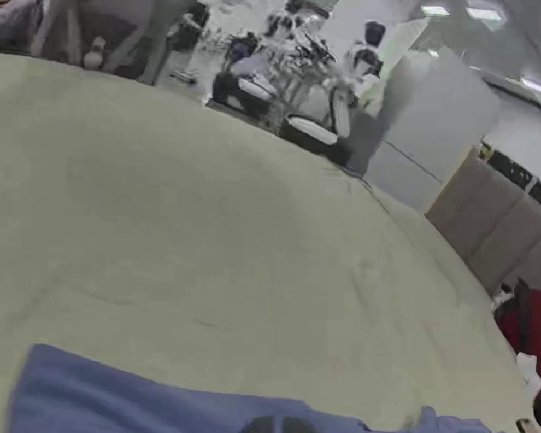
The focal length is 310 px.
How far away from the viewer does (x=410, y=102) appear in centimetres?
283.3

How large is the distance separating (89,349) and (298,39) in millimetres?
3582

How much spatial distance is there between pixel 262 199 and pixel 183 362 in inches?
13.78

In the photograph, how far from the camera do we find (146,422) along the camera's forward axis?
5.42 inches

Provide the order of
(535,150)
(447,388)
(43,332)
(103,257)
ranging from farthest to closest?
(535,150), (447,388), (103,257), (43,332)

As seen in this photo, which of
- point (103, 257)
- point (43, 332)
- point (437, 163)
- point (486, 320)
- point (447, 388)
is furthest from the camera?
point (437, 163)

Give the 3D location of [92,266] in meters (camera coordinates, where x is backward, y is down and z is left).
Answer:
(-0.240, 0.037, 0.154)

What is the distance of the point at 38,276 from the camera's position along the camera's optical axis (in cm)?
20.1

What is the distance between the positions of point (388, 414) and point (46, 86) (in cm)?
84.7

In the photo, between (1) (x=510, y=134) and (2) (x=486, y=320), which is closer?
(2) (x=486, y=320)

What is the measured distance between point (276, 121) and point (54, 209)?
11.822ft

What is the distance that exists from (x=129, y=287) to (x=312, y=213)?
15.57 inches

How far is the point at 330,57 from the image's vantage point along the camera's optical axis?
2.52m

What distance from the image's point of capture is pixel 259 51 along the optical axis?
334.0cm

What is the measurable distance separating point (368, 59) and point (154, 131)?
8.497 feet

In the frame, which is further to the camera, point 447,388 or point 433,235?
point 433,235

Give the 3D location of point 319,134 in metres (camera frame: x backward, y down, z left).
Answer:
(-2.875, -0.778, -0.453)

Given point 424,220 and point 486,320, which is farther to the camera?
point 424,220

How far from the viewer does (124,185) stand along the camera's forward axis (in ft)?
1.20

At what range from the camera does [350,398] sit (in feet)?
0.82

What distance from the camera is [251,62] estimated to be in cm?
338.0

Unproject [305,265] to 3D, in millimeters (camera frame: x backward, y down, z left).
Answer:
(-409, 65, -46)

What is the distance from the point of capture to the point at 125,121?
1.777 feet
